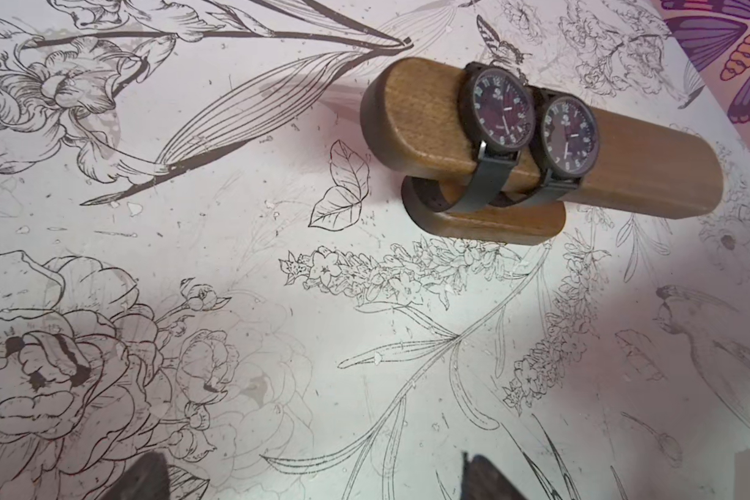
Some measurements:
camera view, up or down, to get the fingers pointed at the watch at [563, 146]
Answer in JSON.
Answer:
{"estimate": "up"}
The watch at [563, 146] right of the gripper? Answer in JSON.
Answer:
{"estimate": true}
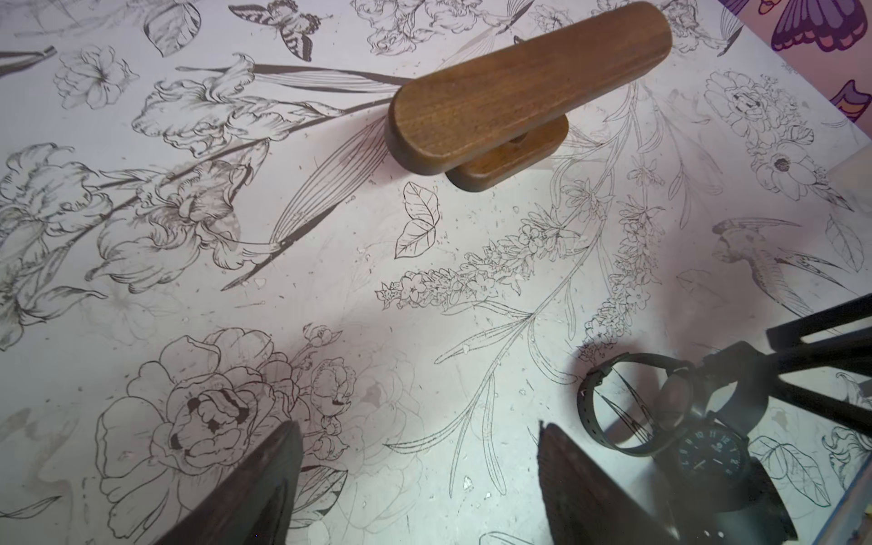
camera view, up or down, to get the fingers pointed at the brown wooden stand at [458, 114]
Answer in JSON.
Answer:
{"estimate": "up"}
The brown wooden stand at [458, 114] right of the gripper? Answer in JSON.
Answer:
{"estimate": true}
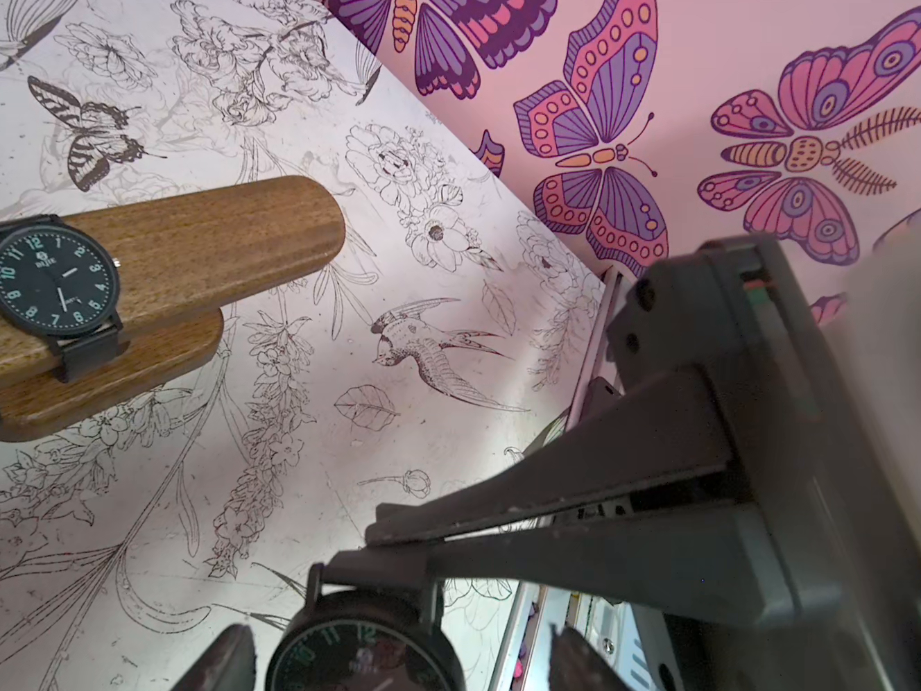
camera view, up or down, to get the fingers pointed at the brown wooden stand at [207, 248]
Answer in JSON.
Answer:
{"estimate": "up"}
The brown wooden stand at [207, 248] right of the gripper? Answer in JSON.
Answer:
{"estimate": false}
